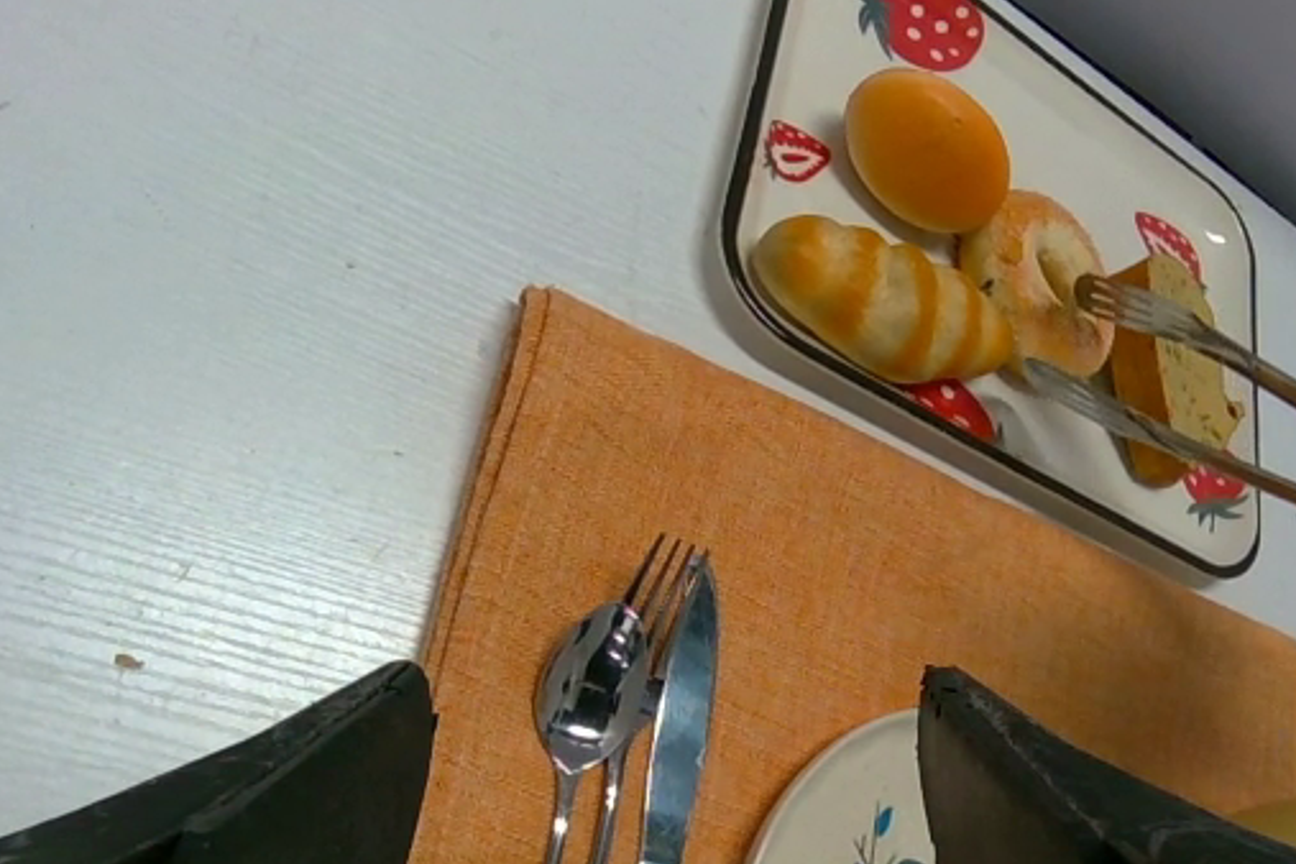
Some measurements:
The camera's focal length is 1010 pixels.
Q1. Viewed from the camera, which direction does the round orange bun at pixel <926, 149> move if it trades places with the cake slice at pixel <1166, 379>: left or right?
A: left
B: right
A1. B: right

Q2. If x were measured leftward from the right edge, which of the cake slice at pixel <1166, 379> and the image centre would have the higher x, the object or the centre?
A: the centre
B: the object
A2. A: the centre

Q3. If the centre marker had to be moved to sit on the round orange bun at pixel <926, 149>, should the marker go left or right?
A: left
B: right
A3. B: right

